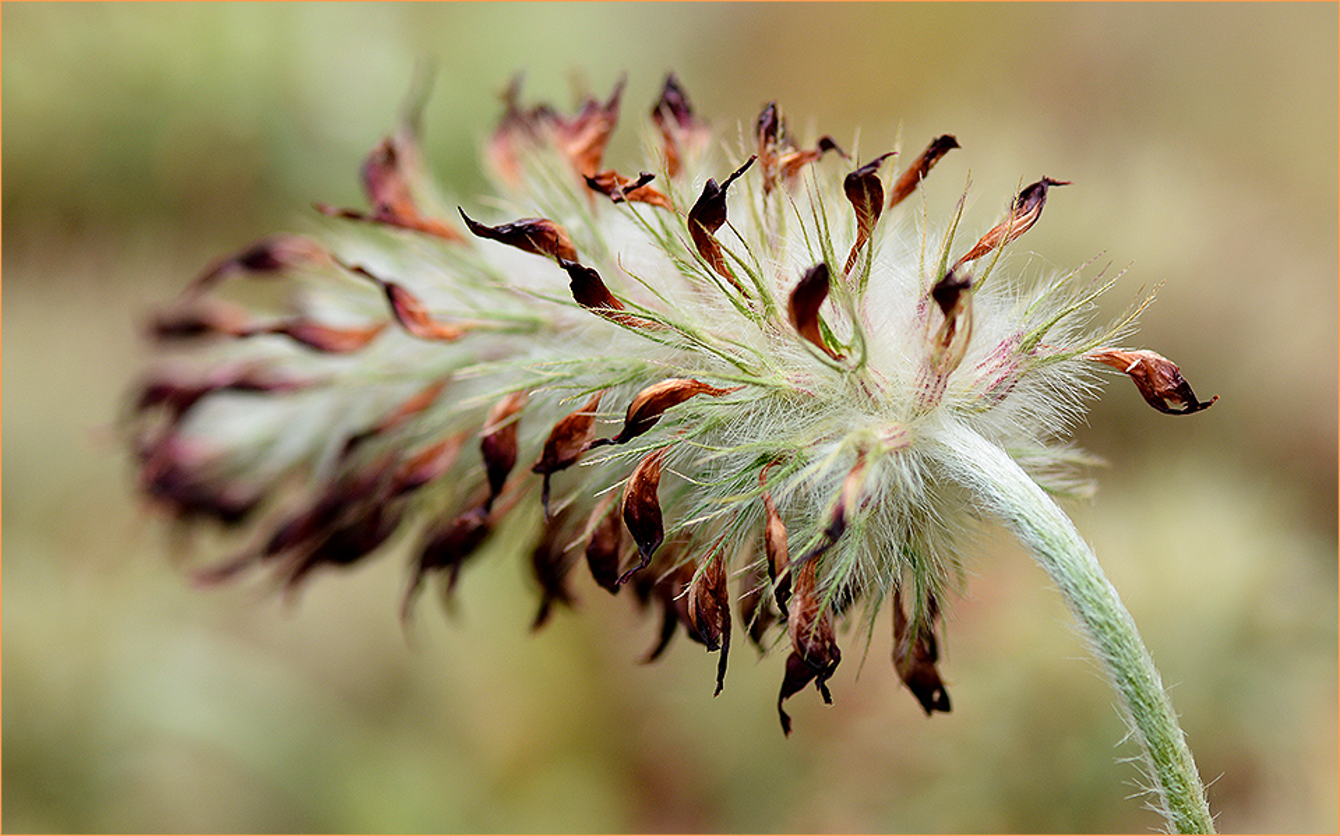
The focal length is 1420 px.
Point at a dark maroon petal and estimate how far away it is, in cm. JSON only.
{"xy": [644, 508], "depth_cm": 6.2}
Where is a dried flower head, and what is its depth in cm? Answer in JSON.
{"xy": [635, 377], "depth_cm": 6.7}
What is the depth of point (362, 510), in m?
0.080
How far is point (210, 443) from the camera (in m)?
0.091
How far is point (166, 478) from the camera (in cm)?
9.2
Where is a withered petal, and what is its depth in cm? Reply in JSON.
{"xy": [660, 404], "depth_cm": 6.1}
